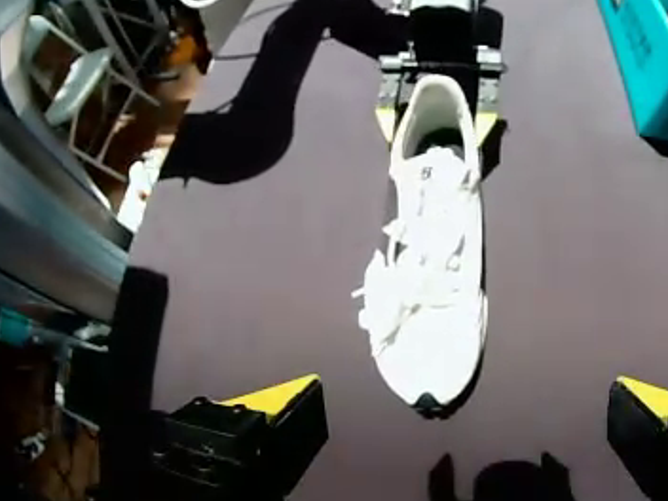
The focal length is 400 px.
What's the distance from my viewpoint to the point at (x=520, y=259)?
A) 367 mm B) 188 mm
A
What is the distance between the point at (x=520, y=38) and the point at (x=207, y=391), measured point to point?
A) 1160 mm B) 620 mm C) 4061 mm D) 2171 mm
B
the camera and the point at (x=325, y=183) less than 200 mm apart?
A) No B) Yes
A
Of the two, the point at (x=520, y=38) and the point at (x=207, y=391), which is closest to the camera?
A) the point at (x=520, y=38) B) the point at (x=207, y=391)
B
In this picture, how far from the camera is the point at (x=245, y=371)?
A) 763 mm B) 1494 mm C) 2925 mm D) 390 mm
D
